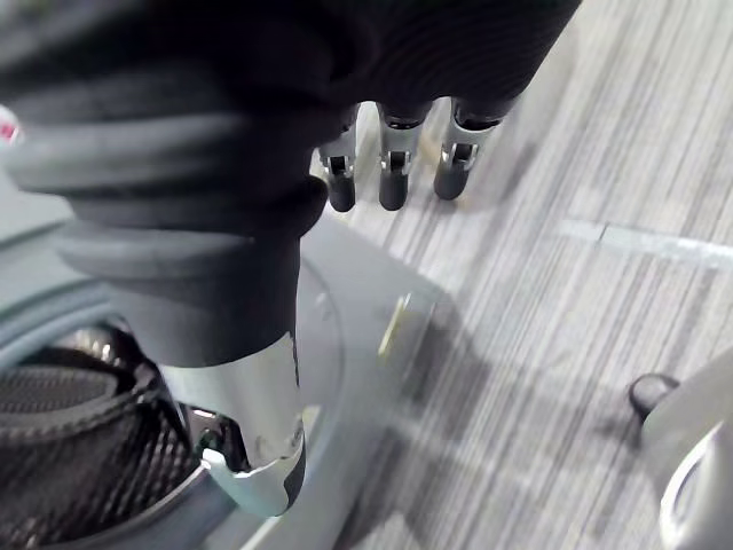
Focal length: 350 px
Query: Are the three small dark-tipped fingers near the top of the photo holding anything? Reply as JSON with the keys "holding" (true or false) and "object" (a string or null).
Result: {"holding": false, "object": null}
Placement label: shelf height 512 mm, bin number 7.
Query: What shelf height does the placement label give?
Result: 512 mm
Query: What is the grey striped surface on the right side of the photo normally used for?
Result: It is a floor covering, used for people to walk on and to cover the floor.
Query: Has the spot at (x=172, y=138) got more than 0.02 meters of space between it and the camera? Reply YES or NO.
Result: YES
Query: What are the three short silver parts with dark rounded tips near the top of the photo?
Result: They are fingers of the robot's hand.
